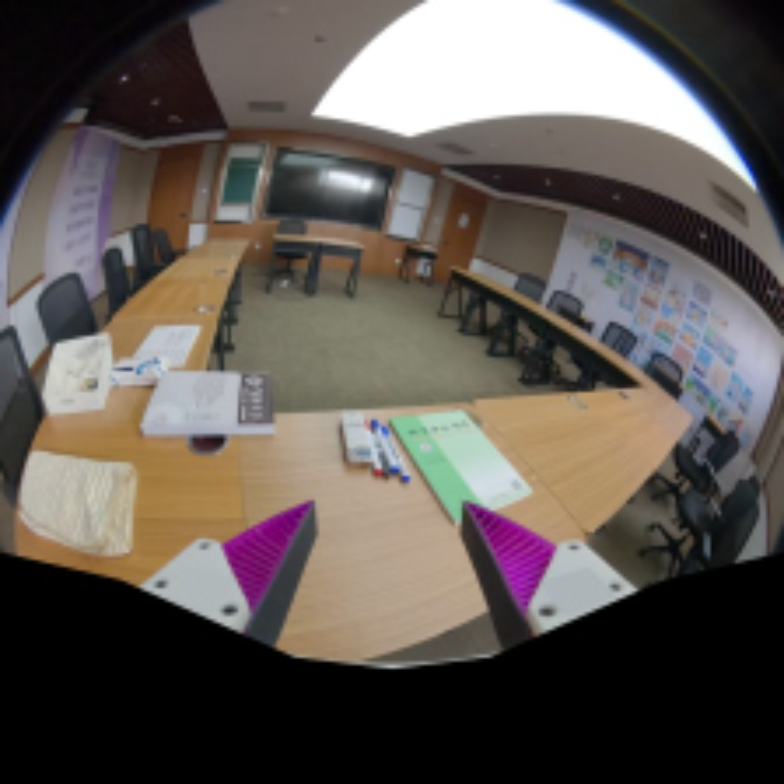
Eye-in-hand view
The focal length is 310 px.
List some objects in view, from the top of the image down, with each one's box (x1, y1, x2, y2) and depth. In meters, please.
- black television screen: [266, 150, 396, 231], 4.146 m
- whiteboard: [396, 168, 434, 210], 4.977 m
- whiteboard: [385, 203, 424, 242], 5.315 m
- black office chair: [266, 217, 308, 294], 4.034 m
- black office chair: [150, 228, 186, 266], 2.151 m
- black office chair: [486, 273, 546, 357], 3.415 m
- black office chair: [518, 290, 584, 385], 3.271 m
- black office chair: [570, 322, 637, 392], 2.777 m
- thick gray book: [140, 371, 273, 438], 0.515 m
- green book: [392, 410, 532, 522], 0.619 m

